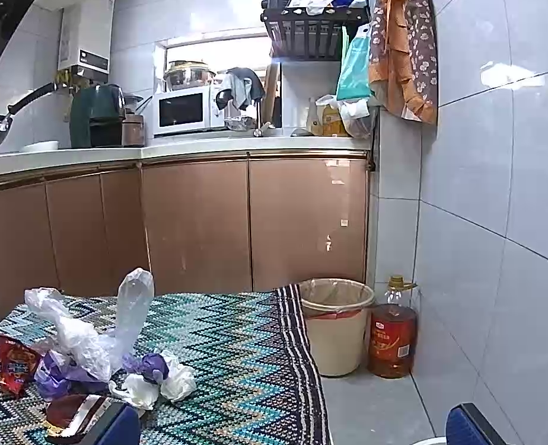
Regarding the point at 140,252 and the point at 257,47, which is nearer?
the point at 140,252

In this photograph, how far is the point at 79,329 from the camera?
1.182 feet

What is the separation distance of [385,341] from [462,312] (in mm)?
407

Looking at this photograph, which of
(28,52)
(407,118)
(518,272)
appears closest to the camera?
(518,272)

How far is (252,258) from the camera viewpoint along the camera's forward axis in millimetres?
1443

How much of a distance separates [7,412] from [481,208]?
897 mm

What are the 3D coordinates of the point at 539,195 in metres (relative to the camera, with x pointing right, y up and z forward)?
(0.417, 0.067, 0.470)

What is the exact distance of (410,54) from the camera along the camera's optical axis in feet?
3.18

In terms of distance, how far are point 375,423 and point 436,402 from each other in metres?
0.19

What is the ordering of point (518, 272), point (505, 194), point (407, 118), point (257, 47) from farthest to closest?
point (257, 47)
point (407, 118)
point (505, 194)
point (518, 272)

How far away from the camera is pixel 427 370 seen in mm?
969

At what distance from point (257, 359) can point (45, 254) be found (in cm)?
71.0

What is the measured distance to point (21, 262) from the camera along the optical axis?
2.400 ft

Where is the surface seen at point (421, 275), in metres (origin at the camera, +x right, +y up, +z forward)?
(0.482, -0.160, 1.120)

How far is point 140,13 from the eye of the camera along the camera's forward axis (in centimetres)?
184.8

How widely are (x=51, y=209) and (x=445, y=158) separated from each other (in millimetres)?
1070

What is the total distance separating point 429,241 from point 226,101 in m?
1.06

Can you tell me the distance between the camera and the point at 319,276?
4.694ft

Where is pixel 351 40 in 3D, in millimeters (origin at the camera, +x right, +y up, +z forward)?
(263, 677, 1194)

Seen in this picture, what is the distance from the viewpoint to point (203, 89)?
1868mm

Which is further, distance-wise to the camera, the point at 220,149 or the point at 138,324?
the point at 220,149

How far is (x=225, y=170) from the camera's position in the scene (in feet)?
4.58
